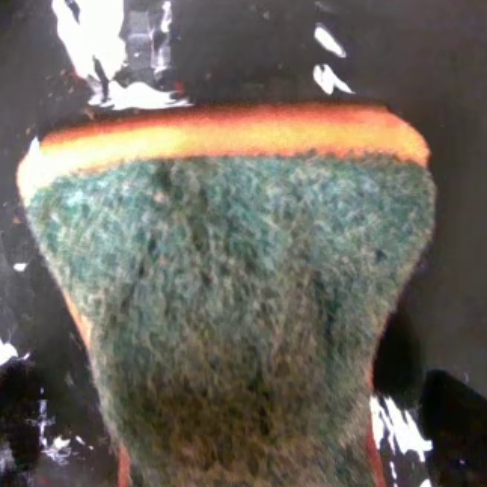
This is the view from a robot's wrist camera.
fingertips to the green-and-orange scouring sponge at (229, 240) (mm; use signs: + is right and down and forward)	[1, -38, -5]
